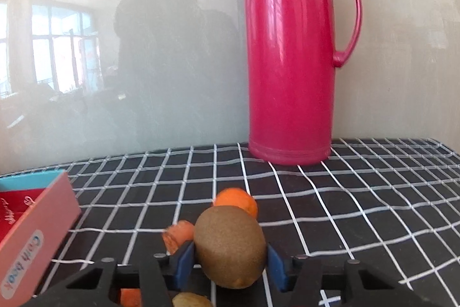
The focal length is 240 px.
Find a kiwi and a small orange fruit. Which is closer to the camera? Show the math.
Kiwi: at (228, 237), depth ≈ 12.3 cm
Small orange fruit: at (233, 196), depth ≈ 19.6 cm
Depths: 12.3 < 19.6
Closer to the camera: kiwi
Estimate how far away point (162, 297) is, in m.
0.06
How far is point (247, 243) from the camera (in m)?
0.12
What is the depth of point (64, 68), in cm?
33.4
